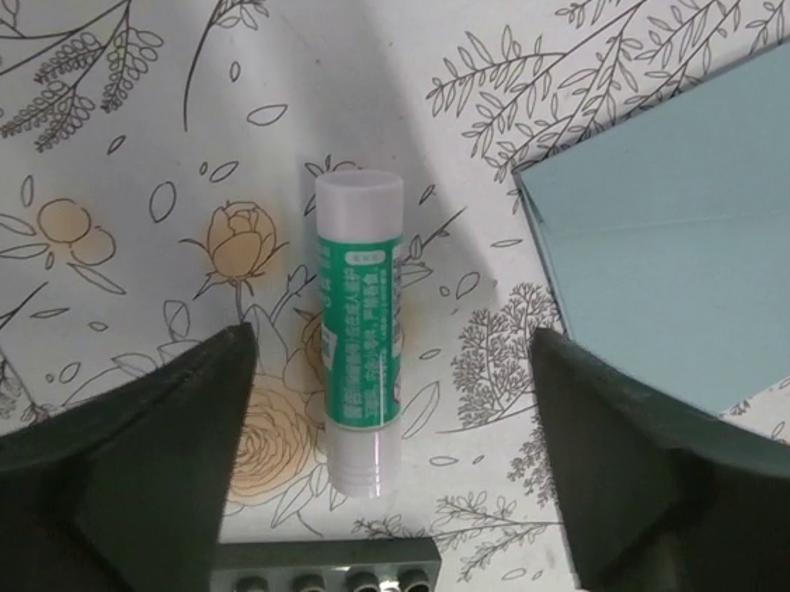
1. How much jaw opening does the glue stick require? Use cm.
Around 1.8 cm
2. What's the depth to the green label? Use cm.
Around 13.3 cm
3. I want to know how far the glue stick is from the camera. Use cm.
Around 12.8 cm
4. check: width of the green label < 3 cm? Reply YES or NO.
YES
